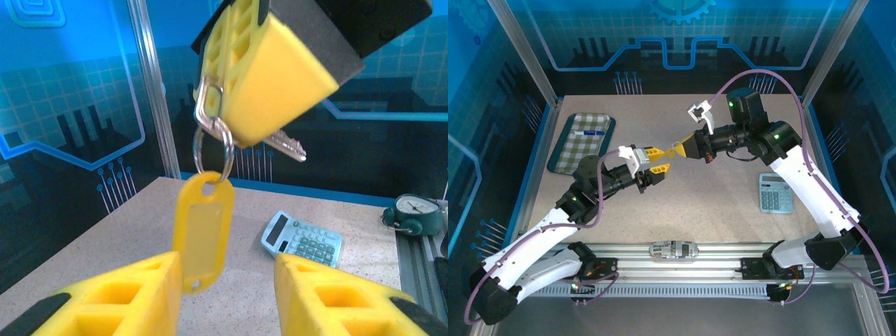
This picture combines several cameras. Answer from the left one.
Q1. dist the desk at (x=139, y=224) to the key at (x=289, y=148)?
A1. About 664 mm apart.

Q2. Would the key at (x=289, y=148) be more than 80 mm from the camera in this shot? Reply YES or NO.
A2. YES

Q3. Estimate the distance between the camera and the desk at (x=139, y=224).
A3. It's 705 mm away.

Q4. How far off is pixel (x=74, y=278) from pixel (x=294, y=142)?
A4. I'd say 611 mm.

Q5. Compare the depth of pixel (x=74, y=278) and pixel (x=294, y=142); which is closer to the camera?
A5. pixel (x=294, y=142)

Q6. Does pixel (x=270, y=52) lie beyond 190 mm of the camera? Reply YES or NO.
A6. NO

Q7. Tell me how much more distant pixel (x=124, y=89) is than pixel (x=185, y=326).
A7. 339 mm behind.

